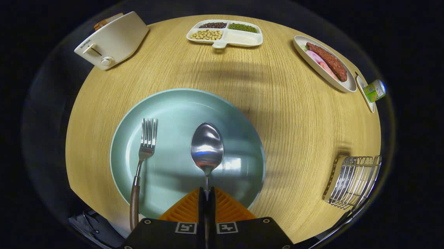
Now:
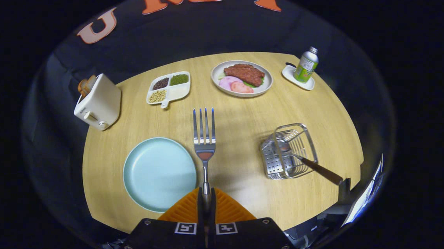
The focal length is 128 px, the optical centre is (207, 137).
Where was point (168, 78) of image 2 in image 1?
[225, 23]
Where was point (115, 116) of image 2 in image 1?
[129, 52]
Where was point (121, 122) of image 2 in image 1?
[135, 59]
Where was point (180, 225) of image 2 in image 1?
on the gripper
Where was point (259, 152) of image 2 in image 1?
[330, 167]
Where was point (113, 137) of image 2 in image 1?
[117, 79]
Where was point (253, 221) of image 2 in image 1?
on the gripper
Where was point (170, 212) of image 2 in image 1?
on the gripper
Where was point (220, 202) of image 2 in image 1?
on the gripper
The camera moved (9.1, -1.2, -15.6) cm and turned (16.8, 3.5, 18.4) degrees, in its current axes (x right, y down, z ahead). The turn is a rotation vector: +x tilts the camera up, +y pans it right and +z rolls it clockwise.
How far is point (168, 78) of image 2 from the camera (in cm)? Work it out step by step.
In image 1: (225, 23)
Lens distortion: too large to triangulate
Depth ≈ 43.5 cm
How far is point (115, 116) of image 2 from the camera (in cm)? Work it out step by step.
In image 1: (129, 52)
Lens distortion: too large to triangulate
Depth ≈ 38.8 cm
